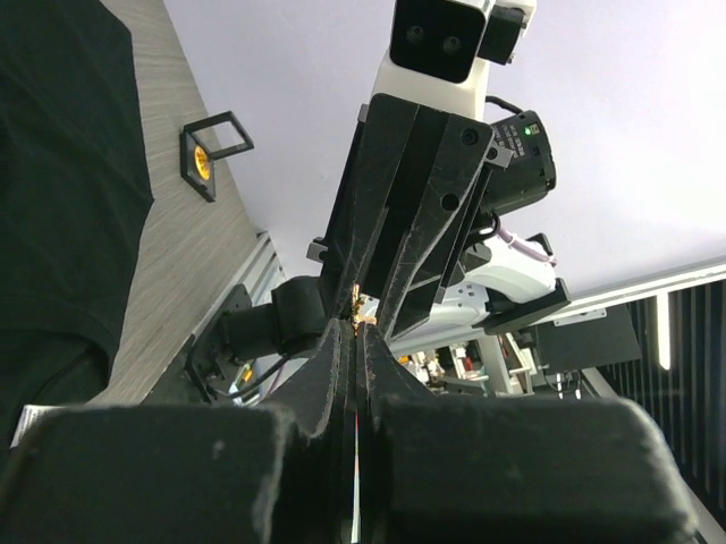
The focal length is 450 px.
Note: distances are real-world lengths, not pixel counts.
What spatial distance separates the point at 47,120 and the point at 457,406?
40.7 centimetres

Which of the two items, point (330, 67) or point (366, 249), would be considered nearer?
point (366, 249)

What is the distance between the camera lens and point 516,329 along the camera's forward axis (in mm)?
591

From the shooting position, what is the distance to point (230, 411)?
0.111 feet

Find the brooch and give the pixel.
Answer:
(360, 306)

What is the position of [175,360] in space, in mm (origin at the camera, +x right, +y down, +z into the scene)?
(-185, 85, 434)

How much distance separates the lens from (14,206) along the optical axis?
11.41 inches

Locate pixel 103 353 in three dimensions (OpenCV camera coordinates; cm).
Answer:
(-19.1, 5.8, 32.4)

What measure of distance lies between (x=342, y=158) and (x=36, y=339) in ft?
1.782

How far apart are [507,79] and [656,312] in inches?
142.23

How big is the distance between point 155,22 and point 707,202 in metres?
0.911

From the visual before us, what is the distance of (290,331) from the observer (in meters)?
0.496

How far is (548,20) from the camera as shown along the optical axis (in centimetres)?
64.7

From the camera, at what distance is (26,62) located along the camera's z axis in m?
0.334

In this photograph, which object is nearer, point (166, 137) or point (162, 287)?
point (162, 287)

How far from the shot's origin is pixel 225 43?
670mm

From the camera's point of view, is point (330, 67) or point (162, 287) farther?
point (330, 67)

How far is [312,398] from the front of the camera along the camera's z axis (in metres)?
0.082
